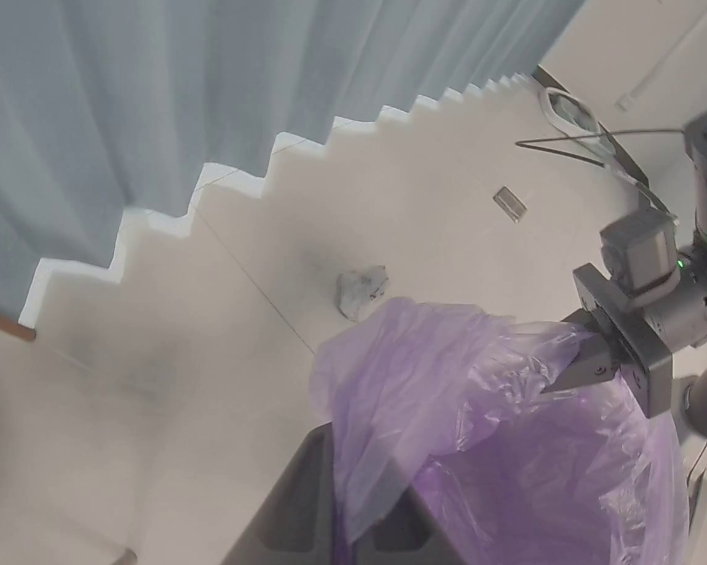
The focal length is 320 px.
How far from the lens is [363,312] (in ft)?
2.047

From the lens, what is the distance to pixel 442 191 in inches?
34.23

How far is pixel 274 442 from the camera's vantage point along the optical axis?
0.495m

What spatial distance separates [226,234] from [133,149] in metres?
0.254

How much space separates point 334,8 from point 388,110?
530mm

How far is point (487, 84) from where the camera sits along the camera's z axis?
1308 mm

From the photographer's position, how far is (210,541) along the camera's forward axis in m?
0.395

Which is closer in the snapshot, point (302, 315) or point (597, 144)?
point (302, 315)

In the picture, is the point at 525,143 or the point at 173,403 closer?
the point at 173,403

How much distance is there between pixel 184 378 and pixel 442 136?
1013 millimetres

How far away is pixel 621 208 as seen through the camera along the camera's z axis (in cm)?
134.6

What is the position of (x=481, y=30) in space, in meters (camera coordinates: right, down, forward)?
(0.423, -0.799, 0.802)

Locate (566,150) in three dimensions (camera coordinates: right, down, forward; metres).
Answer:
(1.077, -0.644, 1.344)

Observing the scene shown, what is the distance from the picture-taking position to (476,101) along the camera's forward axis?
46.90 inches

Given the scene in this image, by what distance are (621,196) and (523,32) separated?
3.346 ft

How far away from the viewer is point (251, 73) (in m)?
0.434

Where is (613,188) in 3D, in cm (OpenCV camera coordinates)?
(140.0, -47.7, 138.6)

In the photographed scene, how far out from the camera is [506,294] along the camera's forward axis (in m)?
0.794

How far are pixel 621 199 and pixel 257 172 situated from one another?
1.820 metres

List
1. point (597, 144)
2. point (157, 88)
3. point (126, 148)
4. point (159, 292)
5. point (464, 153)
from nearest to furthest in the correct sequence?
point (157, 88) < point (126, 148) < point (159, 292) < point (464, 153) < point (597, 144)

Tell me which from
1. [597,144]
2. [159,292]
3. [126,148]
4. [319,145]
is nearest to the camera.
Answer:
[126,148]

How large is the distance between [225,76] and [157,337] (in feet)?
1.517
